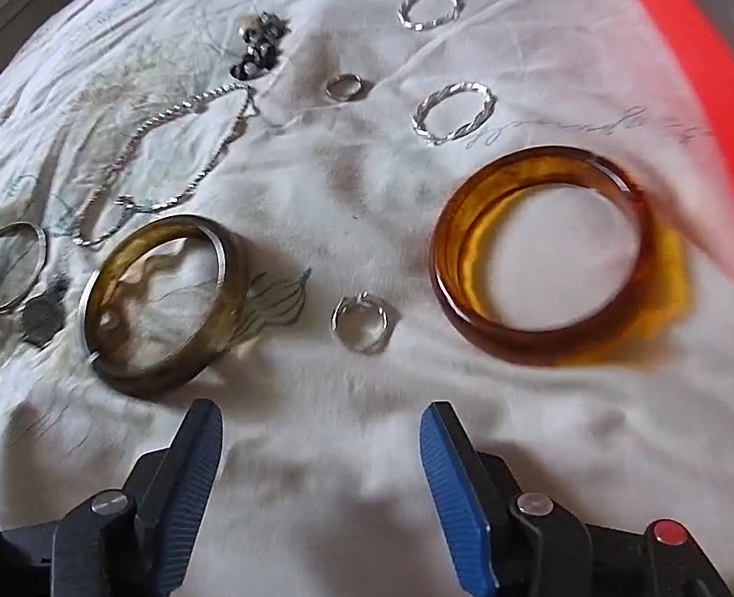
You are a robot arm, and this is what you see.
- farther object (the point at (151, 227) | the point at (126, 103)): the point at (126, 103)
- far object the point at (126, 406) vs the point at (209, 274): the point at (209, 274)
- the point at (119, 320) depth value: 17 centimeters
- line length the point at (119, 320) to the point at (478, 15): 24 centimeters
- the point at (478, 15) depth value: 24 centimeters
- the point at (434, 411) z-depth: 11 centimeters
- the point at (151, 227) distance from the point at (126, 103): 18 centimeters
